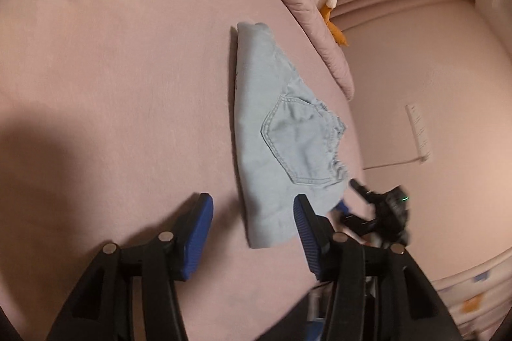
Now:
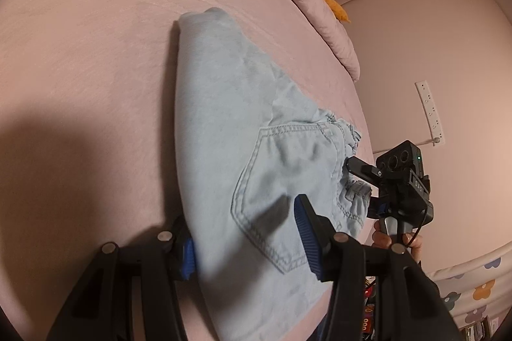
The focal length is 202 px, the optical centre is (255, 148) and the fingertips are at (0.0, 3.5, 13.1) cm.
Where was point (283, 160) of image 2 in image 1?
[292, 115]
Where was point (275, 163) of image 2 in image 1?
[287, 115]
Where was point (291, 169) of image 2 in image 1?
[296, 120]
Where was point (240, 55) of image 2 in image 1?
[273, 52]
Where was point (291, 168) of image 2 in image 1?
[296, 120]
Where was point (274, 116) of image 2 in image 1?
[288, 92]
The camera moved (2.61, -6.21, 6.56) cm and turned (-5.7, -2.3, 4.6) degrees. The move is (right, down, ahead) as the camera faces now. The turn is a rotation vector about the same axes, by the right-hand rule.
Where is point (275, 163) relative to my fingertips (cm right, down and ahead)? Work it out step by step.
In image 1: (287, 115)
Lens distortion: small
Without the rotation = (287, 115) rotated by (5.7, 2.3, -4.6) degrees = (293, 91)
Disparity in y = 91 - 163 = -72 px
Pixels from centre = 91 - 148 = -57 px
Depth = (focal length * move down - pixels from centre * move ahead) / disparity = (202 * (-6.21) - (-57) * 6.56) / (-72) = (-1254.42 - (-373.92)) / (-72) = -880.5 / (-72) = 12.2 cm
Right of the camera = (x - centre x) * depth / focal length = (275 - 255) * 12.2 / 202 = 1.2 cm
Down from the camera = (y - centre y) * depth / focal length = (163 - 148) * 12.2 / 202 = 0.9 cm
Offset = (right, down, depth) - fingertips = (1.2, 0.9, 12.2) - (0.0, 3.5, 13.1) = (1.2, -2.6, -0.9) cm
Between the fingers? no
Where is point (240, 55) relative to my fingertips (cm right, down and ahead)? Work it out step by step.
In image 1: (273, 52)
Lens distortion: too large to triangulate
Estimated depth: about 11.9 cm
Right of the camera: about -0.9 cm
Down from the camera: about -6.0 cm
Offset = (right, down, depth) - fingertips = (-0.9, -6.0, 11.9) - (0.0, 3.5, 13.1) = (-0.9, -9.5, -1.2) cm
Between the fingers? no
